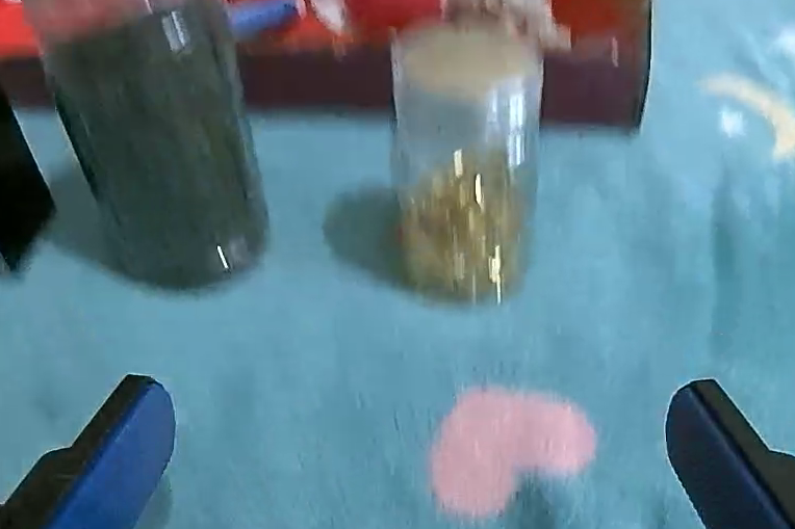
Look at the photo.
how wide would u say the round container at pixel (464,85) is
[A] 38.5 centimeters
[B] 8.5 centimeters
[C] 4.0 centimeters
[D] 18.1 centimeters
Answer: C
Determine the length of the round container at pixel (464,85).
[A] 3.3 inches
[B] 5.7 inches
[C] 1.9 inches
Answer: A
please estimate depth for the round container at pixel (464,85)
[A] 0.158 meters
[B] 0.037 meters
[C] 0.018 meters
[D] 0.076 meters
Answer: A
